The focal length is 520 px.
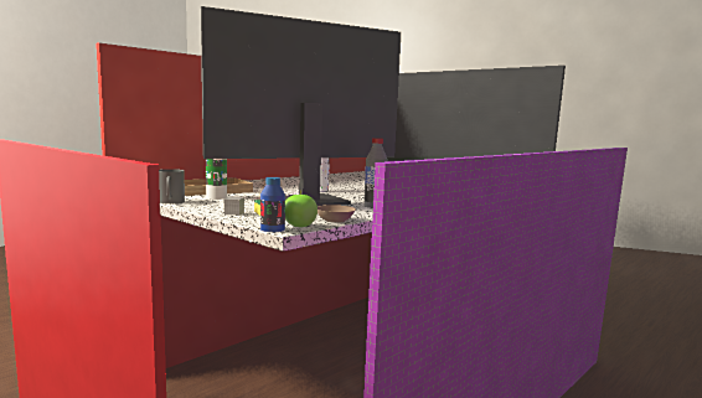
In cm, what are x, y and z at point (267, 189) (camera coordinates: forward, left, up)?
(107.4, 17.6, 2.1)

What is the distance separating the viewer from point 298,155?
4.765ft

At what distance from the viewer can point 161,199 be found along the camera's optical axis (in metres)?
1.370

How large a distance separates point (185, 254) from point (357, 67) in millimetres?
876

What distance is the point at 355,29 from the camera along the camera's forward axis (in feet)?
4.878

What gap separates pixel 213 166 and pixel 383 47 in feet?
1.990

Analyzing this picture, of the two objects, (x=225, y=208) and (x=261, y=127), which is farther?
(x=261, y=127)

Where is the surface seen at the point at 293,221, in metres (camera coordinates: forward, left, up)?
(1.111, 0.125, -0.048)

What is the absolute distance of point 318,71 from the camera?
1.446 metres

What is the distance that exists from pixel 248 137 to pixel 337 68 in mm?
328

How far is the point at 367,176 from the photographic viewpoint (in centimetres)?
143.2

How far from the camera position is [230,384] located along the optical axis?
1.689 metres

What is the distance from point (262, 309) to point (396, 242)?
4.369 ft

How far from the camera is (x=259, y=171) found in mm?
1992

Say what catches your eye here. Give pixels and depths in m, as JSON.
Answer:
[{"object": "monitor", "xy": [297, 91], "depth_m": 1.422}, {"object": "bottle", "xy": [273, 206], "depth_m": 1.069}, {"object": "mug", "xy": [171, 186], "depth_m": 1.365}]

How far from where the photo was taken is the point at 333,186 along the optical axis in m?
1.863

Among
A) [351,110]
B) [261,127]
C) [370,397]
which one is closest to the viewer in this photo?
[370,397]

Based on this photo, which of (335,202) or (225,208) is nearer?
(225,208)
